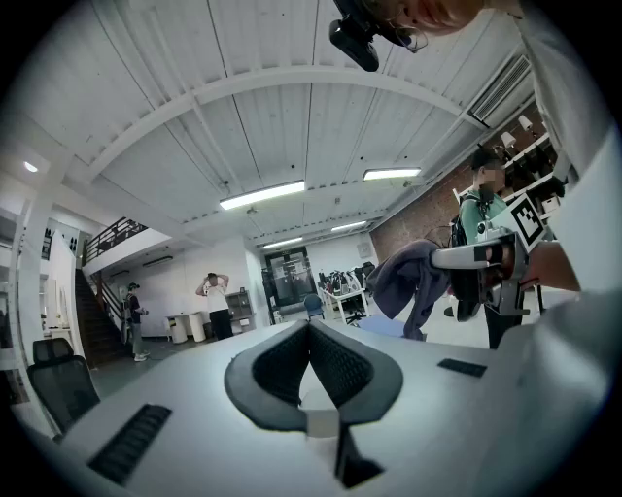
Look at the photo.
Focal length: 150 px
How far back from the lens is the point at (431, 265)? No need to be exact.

Approx. 17 cm

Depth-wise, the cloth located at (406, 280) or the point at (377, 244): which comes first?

The cloth located at (406, 280)

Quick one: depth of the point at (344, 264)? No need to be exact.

Approx. 528 cm

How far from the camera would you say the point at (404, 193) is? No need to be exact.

Approx. 384 cm

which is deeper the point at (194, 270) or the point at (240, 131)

The point at (194, 270)

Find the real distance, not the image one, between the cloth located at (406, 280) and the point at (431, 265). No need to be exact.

Approx. 6 cm

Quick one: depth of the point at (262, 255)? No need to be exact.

Approx. 550 cm

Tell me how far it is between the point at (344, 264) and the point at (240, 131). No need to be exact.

Approx. 491 cm

